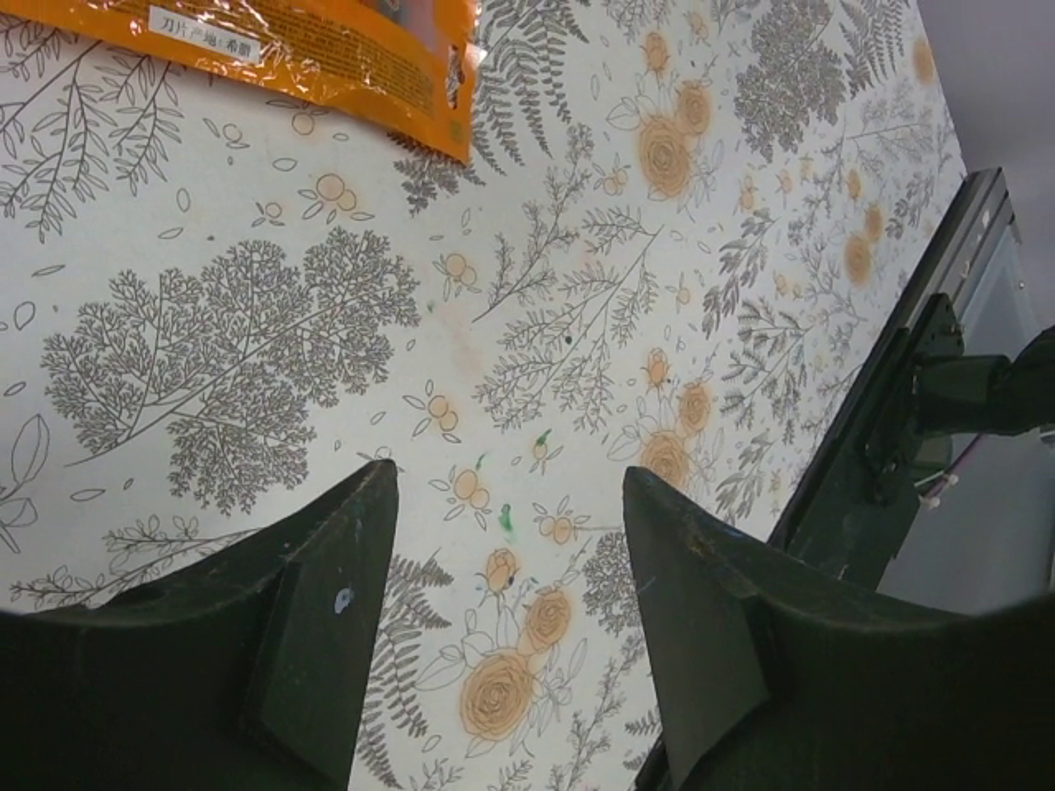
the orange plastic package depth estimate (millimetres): 243
